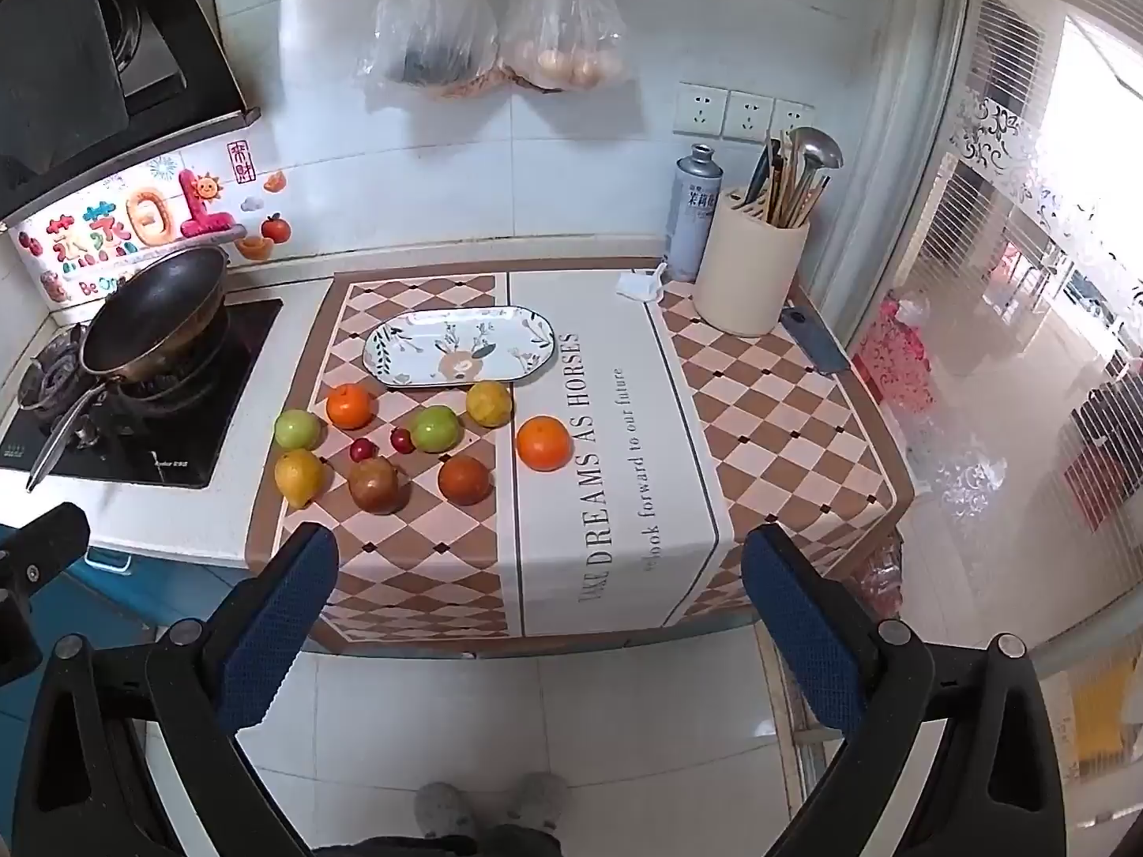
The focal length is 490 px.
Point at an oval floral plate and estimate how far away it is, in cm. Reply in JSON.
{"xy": [473, 344], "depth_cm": 71.2}
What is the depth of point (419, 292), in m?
0.810
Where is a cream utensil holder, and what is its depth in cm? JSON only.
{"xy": [750, 262], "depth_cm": 64.4}
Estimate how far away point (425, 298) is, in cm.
79.9
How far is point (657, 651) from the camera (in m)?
1.102
